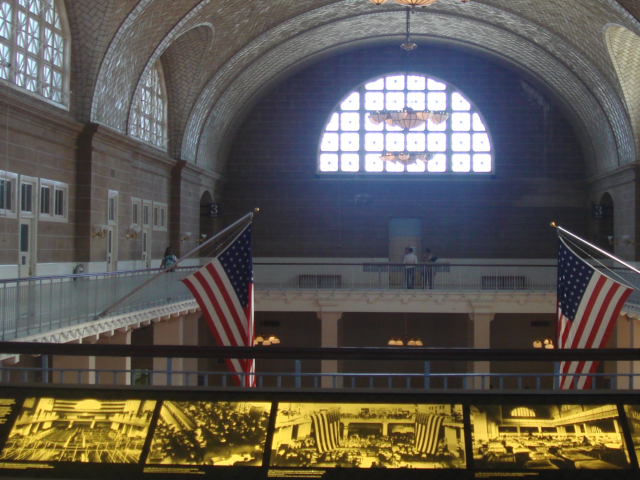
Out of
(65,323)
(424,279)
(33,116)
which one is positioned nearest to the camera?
(65,323)

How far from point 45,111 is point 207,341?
643 inches

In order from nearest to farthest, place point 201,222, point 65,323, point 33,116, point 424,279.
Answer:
point 65,323, point 33,116, point 424,279, point 201,222

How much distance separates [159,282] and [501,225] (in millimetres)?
17249

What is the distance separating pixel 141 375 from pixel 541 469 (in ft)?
73.3

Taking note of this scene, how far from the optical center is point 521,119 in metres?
35.5

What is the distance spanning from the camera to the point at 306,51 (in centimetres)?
3466

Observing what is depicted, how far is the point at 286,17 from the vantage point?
2996cm

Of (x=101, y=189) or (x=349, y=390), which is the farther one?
(x=101, y=189)

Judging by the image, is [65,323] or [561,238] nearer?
[561,238]

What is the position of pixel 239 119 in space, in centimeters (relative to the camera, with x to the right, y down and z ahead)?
(-316, -475, 3587)

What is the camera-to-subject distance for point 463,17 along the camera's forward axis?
3183 cm

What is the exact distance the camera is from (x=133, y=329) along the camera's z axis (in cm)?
2491

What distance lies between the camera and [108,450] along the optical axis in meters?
3.97

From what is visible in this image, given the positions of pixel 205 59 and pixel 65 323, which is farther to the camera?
pixel 205 59

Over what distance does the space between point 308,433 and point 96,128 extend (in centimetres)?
1914

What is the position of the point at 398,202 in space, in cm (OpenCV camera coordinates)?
(313, -149, 3598)

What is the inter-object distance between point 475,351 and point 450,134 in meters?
32.2

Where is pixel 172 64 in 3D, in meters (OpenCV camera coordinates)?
(-4.72, -5.63, 29.07)

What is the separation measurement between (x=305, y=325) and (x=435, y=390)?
30.9 meters

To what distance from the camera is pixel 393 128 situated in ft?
116

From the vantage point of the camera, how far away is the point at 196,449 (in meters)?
3.95

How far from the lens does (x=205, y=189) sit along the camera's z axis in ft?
112
